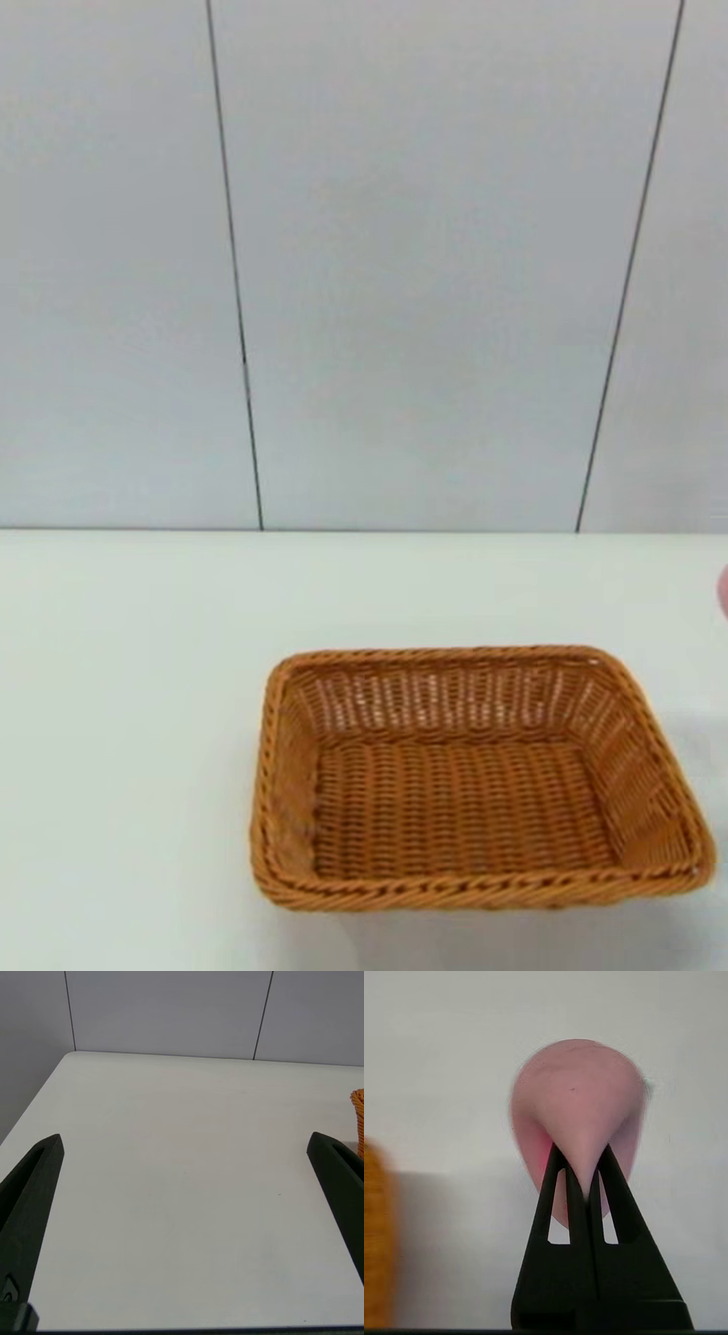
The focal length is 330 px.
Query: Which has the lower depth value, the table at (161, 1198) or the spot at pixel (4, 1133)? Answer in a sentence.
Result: The nearer one is the table at (161, 1198).
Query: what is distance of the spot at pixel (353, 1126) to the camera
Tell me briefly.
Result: Somewhere near 0.553 m.
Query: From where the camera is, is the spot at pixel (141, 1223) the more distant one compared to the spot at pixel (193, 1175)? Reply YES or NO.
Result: NO
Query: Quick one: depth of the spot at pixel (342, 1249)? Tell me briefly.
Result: Looks like 0.358 m.
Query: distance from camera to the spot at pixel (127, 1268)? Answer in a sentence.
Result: It's about 0.314 m away.
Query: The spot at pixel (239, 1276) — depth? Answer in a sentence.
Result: It's about 0.321 m away.
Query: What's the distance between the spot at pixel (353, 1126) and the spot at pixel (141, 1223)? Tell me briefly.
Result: Close to 0.402 m.
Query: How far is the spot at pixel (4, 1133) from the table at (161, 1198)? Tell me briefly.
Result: roughly 0.612 m
